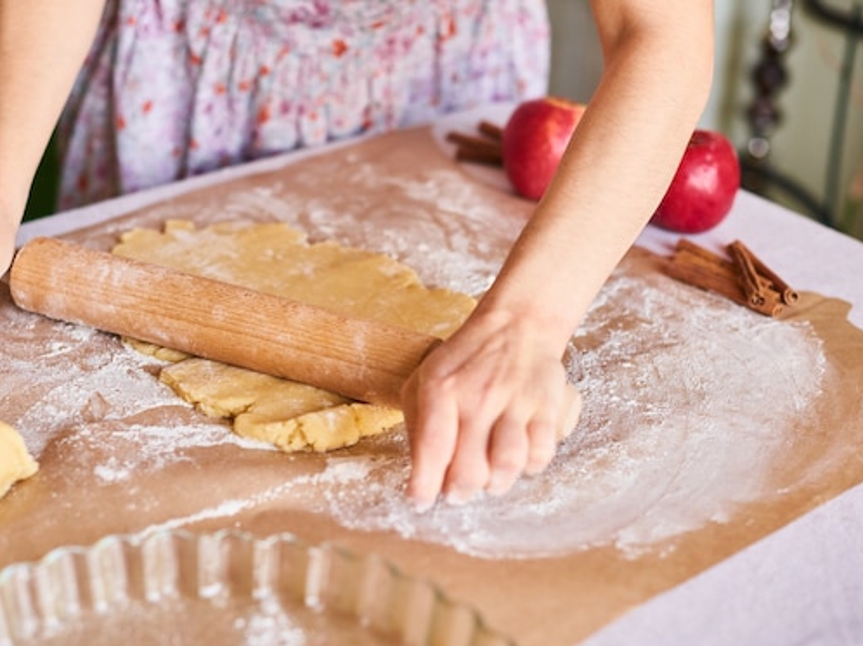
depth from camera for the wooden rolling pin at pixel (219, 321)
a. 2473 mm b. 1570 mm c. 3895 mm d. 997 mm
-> d. 997 mm
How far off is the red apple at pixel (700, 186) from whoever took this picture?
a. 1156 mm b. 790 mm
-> a. 1156 mm
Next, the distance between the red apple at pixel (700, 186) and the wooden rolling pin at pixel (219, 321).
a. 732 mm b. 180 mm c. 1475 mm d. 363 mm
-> d. 363 mm
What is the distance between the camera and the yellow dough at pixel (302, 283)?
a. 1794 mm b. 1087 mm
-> b. 1087 mm
